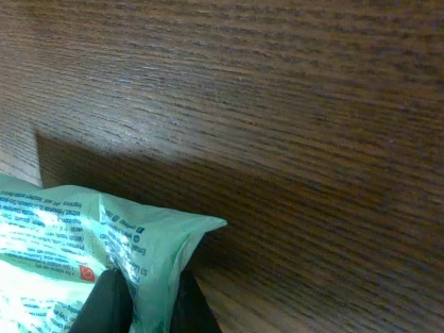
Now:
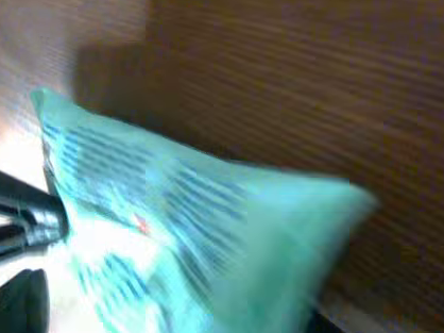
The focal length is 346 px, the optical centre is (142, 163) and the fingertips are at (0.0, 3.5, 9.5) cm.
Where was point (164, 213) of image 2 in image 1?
[102, 254]
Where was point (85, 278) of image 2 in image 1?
out of view
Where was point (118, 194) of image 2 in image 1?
[57, 247]
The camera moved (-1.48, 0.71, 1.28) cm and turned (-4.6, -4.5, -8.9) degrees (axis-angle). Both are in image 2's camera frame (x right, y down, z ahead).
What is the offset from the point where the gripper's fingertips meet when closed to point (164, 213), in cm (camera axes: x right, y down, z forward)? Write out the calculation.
Match in image 1: (102, 254)
Lens distortion: small
Corrected for the turn = (102, 254) rotated by (4.6, 4.5, 8.9) degrees = (119, 219)
Parallax in x = 119 - 164 = -45 px
Pixels from centre = 119 - 142 = -23 px
Depth = (focal length × move right - pixels from centre × move ahead) / parallax = (346 × (-1.48) - (-23) × 1.28) / (-45) = (-512.08 - (-29.44)) / (-45) = -482.64 / (-45) = 10.7 cm
Right of the camera = (x - centre x) × depth / focal length = (164 - 142) × 10.7 / 346 = 0.7 cm
Down from the camera = (y - centre y) × depth / focal length = (213 - 163) × 10.7 / 346 = 1.5 cm
From the fingertips = (right, down, depth) - fingertips = (0.7, 1.5, 10.7) - (0.0, 3.5, 9.5) = (0.7, -2.0, 1.2) cm
Between the fingers? no
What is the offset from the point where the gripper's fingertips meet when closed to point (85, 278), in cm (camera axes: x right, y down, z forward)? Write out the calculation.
Match in image 1: out of view, so can't triangulate
Depth by eye ≈ 12.3 cm
Right of the camera = (x - centre x) × depth / focal length = (85 - 142) × 12.3 / 346 = -2.0 cm
Down from the camera = (y - centre y) × depth / focal length = (278 - 163) × 12.3 / 346 = 4.1 cm
From the fingertips = (right, down, depth) - fingertips = (-2.0, 4.1, 12.3) - (0.0, 3.5, 9.5) = (-2.0, 0.6, 2.8) cm
Between the fingers? no
